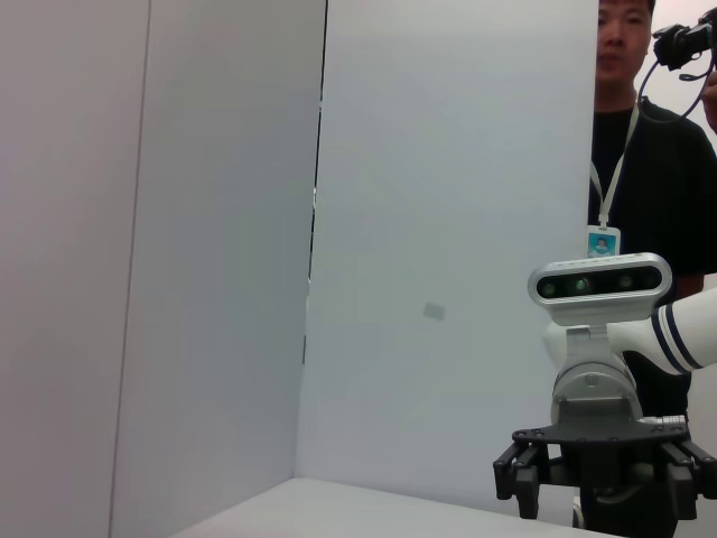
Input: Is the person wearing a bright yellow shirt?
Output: No, the shirt is black.
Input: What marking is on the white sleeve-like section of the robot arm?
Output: Dark stripes around it
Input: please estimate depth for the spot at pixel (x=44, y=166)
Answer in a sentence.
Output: Looking through the camera, the spot at pixel (x=44, y=166) is about 57.1 cm away.
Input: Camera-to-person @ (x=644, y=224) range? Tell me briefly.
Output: The person @ (x=644, y=224) sits 127.6 cm from the camera.
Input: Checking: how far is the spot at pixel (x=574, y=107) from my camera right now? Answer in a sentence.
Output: In this image, the depth of the spot at pixel (x=574, y=107) is roughly 96.6 cm.
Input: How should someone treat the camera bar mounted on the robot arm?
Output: Avoid touching or scratching its dark front lenses, and don't knock it out of place.
